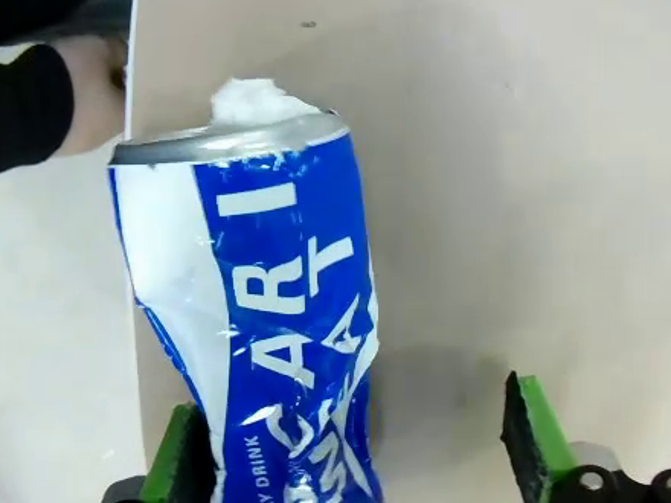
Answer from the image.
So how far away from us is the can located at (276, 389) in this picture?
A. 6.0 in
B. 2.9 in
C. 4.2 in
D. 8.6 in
C
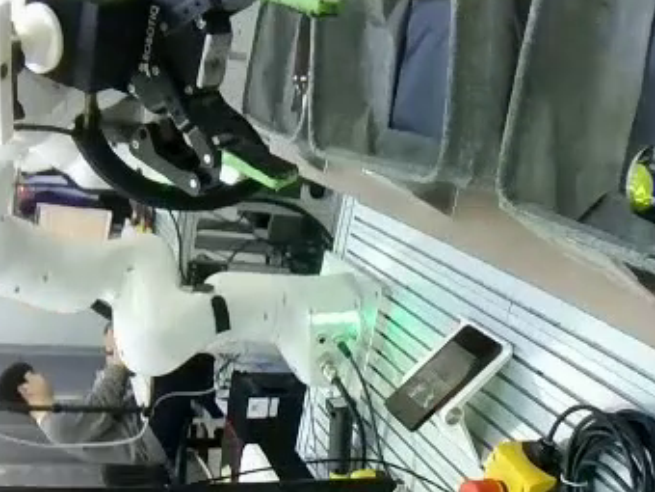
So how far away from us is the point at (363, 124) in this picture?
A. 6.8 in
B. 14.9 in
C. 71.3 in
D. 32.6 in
D
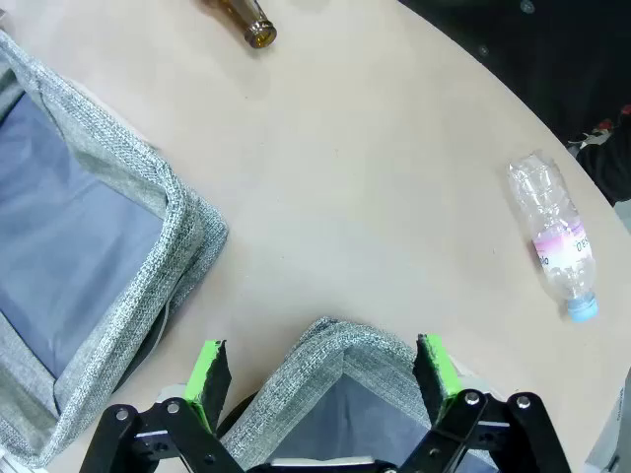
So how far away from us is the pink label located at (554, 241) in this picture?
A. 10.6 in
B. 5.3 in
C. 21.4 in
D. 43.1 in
A
